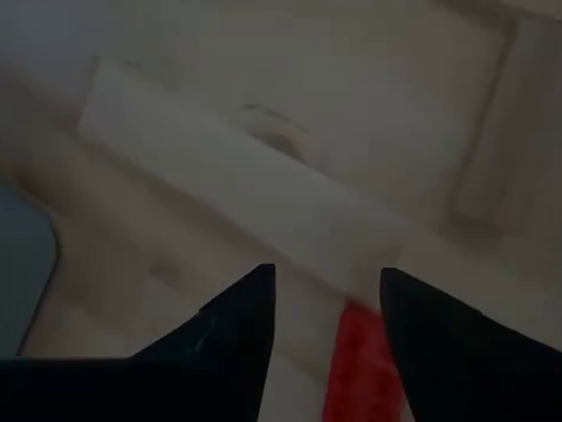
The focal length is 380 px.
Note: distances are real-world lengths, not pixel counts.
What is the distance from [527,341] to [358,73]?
5.37 inches

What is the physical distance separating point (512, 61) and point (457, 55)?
2.2 centimetres

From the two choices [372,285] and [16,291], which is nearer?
[372,285]

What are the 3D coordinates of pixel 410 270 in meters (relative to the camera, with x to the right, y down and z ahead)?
(0.057, 0.026, 0.167)

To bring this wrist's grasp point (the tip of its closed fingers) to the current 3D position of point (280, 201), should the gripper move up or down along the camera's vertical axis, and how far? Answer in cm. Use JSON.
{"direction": "up", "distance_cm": 2.4}

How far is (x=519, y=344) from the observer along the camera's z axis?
61mm

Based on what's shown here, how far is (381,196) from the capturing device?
0.17 metres

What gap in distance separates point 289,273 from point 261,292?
0.10 m

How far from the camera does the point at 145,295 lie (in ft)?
0.71

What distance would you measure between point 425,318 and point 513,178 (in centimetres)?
10.0

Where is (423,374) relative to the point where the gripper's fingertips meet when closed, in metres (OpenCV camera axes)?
(0.014, 0.015, -0.032)

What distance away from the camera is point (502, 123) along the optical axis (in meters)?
0.14

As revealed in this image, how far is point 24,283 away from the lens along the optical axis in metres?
0.22

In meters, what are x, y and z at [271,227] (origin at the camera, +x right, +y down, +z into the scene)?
(-0.005, 0.008, 0.188)

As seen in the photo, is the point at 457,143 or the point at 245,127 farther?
the point at 245,127

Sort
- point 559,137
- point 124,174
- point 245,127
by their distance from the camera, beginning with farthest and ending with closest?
point 124,174, point 245,127, point 559,137

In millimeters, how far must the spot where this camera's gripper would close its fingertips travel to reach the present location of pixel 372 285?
71

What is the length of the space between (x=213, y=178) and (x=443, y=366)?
15.0cm

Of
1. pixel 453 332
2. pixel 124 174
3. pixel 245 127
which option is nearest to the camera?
pixel 453 332

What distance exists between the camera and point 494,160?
0.482 feet

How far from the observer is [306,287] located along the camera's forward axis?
18.4 centimetres

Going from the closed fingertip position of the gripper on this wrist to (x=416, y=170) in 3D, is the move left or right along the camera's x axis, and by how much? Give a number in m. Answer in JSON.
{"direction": "right", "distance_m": 0.044}

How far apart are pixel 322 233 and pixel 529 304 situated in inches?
3.60

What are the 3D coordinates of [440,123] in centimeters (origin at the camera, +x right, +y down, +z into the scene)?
(6.8, -3.7, 15.9)

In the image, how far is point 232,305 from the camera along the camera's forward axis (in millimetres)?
78

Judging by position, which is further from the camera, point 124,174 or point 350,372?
point 124,174

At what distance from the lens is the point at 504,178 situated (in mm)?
146
